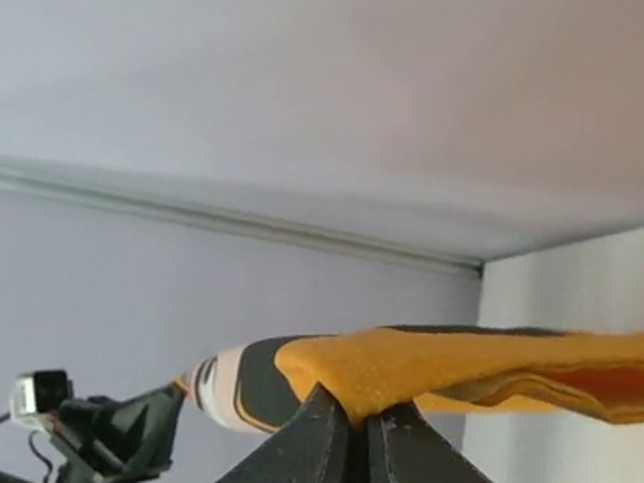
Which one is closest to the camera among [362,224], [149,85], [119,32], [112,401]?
[119,32]

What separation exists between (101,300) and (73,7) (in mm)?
598

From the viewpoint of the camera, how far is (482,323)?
1.00 meters

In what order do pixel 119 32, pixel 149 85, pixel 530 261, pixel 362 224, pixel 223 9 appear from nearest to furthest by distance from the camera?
pixel 223 9 < pixel 119 32 < pixel 149 85 < pixel 530 261 < pixel 362 224

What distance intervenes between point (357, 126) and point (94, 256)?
54.9 centimetres

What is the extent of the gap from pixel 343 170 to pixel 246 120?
134mm

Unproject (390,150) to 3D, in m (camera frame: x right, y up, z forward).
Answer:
(0.061, 0.079, 0.603)

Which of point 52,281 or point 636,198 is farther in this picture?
point 52,281

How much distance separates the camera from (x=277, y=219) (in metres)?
1.01

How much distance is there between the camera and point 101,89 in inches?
22.71

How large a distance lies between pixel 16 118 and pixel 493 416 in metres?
0.66

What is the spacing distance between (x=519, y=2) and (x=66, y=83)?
39.0cm

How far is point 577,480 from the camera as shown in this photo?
0.69 meters

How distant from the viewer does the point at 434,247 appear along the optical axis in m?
1.02

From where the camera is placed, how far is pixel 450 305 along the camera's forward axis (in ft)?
3.52

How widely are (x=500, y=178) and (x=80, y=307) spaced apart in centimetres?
61.4

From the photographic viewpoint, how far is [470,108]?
0.47 metres

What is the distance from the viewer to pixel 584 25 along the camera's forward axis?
33.8 centimetres

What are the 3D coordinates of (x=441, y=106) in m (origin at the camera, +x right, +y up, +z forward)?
(0.084, 0.094, 0.479)

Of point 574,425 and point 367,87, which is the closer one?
point 367,87

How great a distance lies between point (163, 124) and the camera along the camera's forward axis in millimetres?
641

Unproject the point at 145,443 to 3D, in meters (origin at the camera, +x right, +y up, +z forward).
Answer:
(-0.153, -0.176, 0.609)

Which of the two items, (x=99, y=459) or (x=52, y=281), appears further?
(x=52, y=281)
